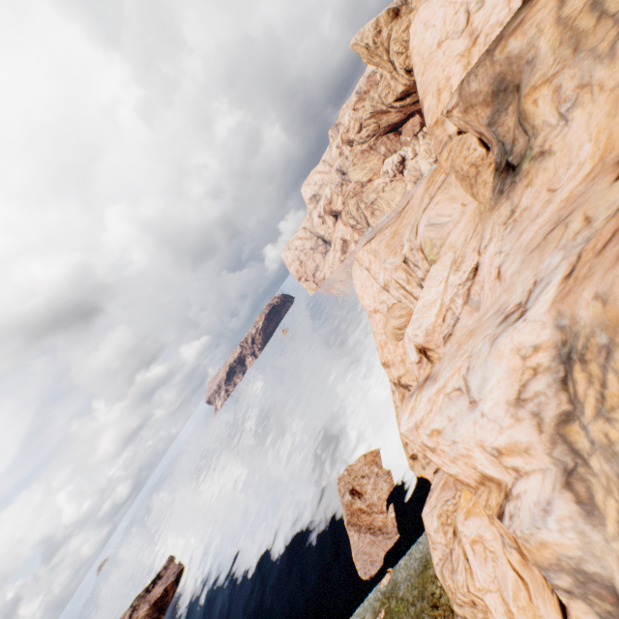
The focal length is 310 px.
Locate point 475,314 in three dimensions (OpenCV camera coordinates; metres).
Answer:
(7.16, 0.23, 13.35)

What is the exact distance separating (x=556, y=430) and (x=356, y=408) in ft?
171

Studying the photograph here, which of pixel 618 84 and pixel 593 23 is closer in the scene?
pixel 618 84

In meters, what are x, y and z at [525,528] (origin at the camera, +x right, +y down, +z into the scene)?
(3.95, 4.00, 5.66)

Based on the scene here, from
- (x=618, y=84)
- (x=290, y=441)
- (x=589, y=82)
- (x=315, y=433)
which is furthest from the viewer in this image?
(x=290, y=441)

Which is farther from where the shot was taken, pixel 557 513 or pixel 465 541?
pixel 465 541

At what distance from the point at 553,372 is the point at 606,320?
5.72 ft

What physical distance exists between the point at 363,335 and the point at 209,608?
197 feet

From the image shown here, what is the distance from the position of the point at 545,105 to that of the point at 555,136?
103cm

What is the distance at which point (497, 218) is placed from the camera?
1246 centimetres

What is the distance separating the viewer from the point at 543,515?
539cm

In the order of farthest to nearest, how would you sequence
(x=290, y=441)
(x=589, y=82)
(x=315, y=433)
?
(x=290, y=441)
(x=315, y=433)
(x=589, y=82)

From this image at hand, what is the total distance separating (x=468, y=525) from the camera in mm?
16438

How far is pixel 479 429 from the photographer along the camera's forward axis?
6.90 m

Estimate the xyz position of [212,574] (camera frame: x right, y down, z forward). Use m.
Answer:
(-20.34, 55.34, 64.75)

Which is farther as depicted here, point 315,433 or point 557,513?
point 315,433

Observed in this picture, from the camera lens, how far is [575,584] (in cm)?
501

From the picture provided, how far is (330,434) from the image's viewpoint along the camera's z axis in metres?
57.4

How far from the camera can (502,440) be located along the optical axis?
20.6ft

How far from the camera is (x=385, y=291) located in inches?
1248

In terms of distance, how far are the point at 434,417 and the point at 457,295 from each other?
25.3ft

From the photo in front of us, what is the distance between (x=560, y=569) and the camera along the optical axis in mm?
5191

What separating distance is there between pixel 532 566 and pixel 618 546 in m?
5.82
